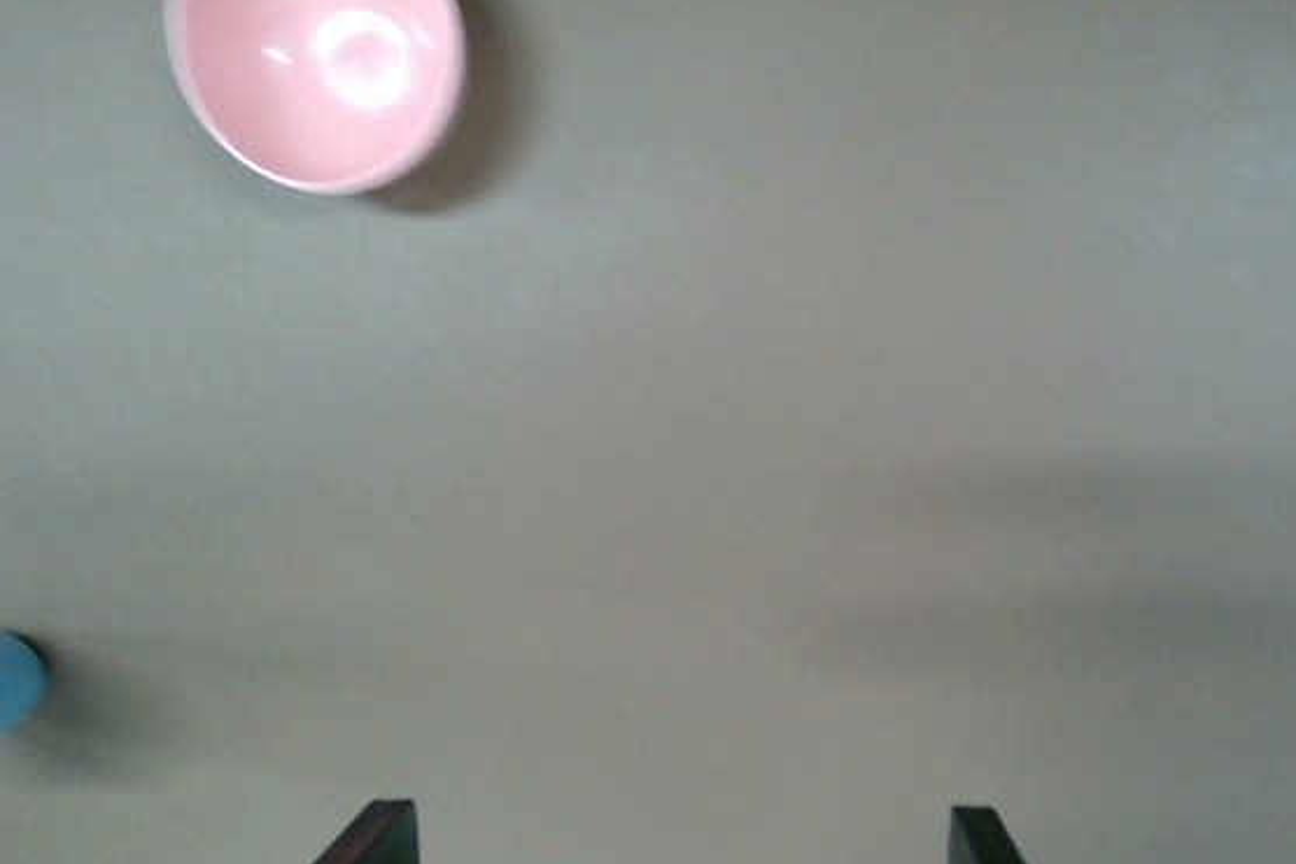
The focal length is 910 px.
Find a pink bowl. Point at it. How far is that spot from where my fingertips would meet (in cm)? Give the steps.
Where the fingertips would meet: pixel (692, 827), depth ≈ 16.4 cm
Pink bowl: pixel (318, 47), depth ≈ 45.3 cm
Forward = object depth - fingertip depth = 45.3 - 16.4 = 28.9 cm
Right of the fingertips ≈ -20.9 cm
Down from the fingertips ≈ -28.9 cm
Distance = sqrt(forward^2 + right^2 + down^2) = sqrt(28.9^2 + (-20.9)^2 + (-28.9)^2) = 45.9 cm
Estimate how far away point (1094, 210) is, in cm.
46.9
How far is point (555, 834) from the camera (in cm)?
57.0
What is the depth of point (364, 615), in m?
0.54
